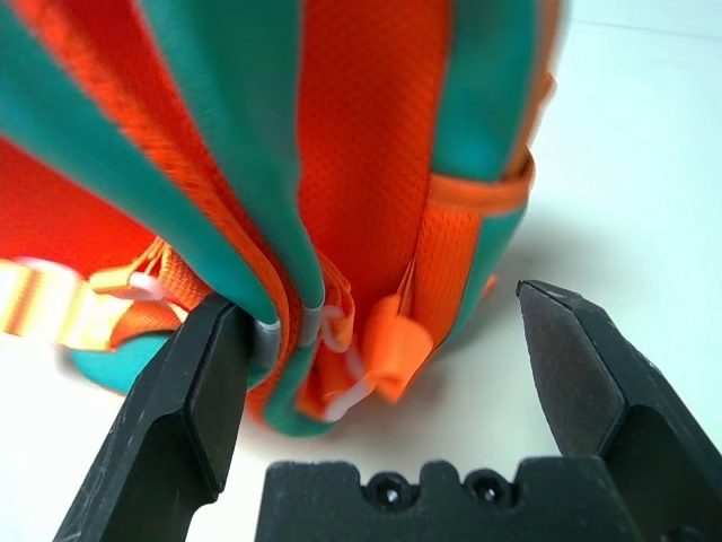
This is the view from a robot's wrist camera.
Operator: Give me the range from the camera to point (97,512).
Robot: about 6.2 centimetres
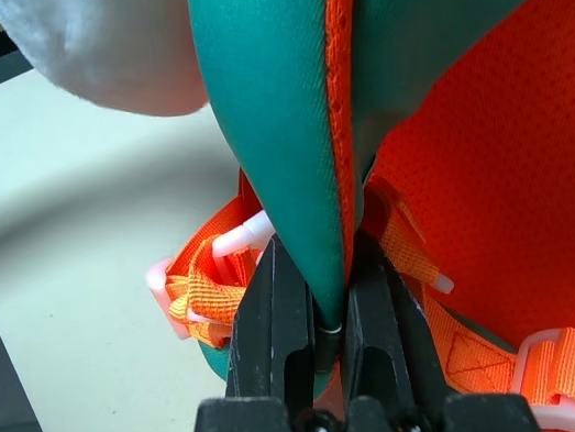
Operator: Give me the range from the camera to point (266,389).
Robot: about 7.4 centimetres
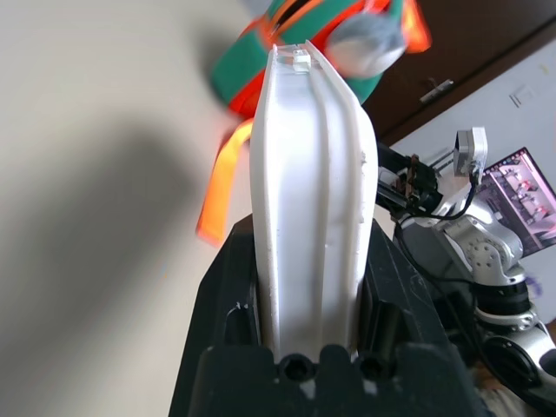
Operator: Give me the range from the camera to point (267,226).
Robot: about 7.9 centimetres
